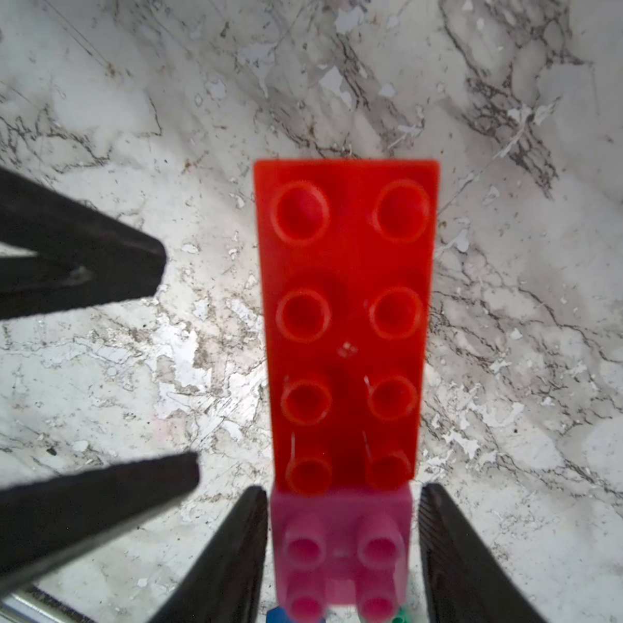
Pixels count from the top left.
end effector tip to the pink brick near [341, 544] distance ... 1.8 cm.
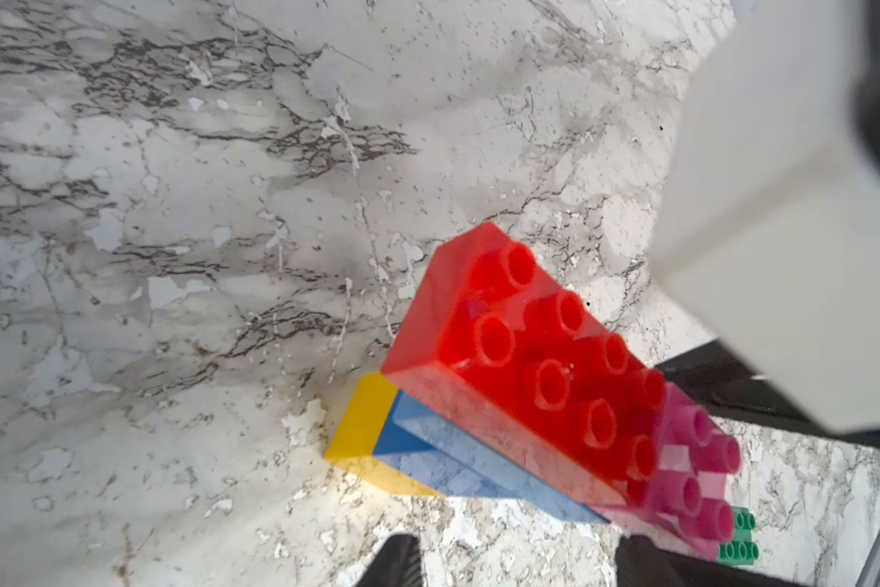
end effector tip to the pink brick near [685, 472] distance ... 4.9 cm.
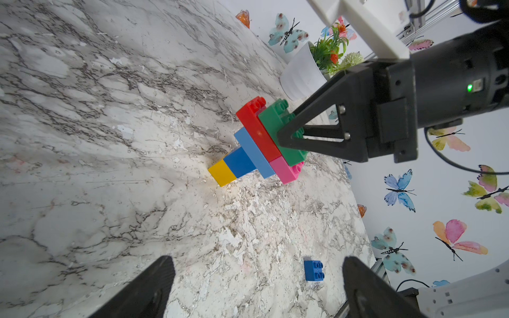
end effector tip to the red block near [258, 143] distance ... 11.4 cm.
